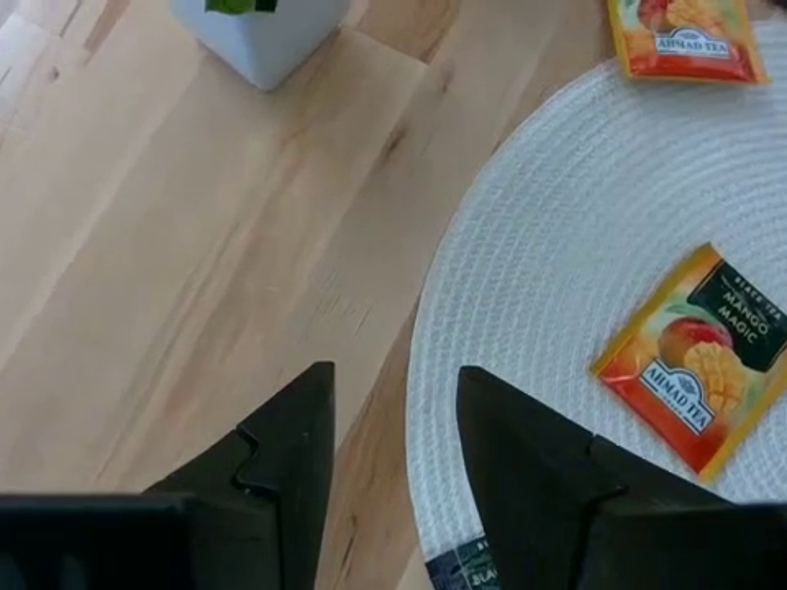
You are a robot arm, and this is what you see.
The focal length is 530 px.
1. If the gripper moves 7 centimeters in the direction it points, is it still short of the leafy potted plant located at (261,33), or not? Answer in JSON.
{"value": true}
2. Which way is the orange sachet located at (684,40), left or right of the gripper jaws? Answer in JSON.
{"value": "right"}
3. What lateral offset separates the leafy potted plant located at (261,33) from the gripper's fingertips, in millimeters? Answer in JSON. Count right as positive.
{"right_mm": -45}
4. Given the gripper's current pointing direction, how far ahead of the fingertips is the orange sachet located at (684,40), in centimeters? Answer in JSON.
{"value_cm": 16.8}
